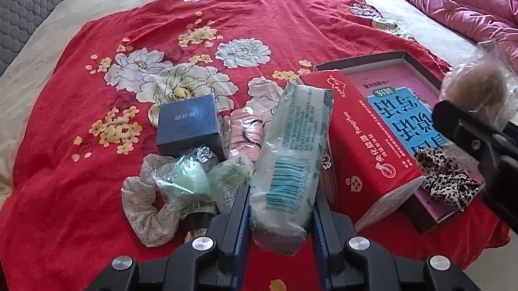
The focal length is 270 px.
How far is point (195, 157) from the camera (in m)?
0.271
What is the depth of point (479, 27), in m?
0.631
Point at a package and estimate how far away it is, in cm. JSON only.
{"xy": [285, 177], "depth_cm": 10.6}
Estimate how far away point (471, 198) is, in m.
0.252
